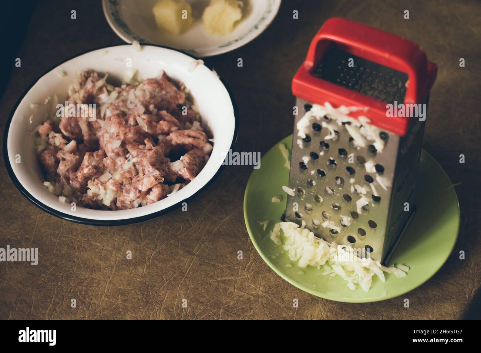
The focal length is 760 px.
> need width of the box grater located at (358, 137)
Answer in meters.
0.104 meters
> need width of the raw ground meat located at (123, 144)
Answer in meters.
0.164 meters
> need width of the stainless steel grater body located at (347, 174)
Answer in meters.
0.105 meters
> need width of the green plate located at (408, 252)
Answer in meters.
0.197 meters
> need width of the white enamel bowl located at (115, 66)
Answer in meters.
0.233 meters
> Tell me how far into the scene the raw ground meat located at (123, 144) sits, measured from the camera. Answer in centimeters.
74.8 centimeters
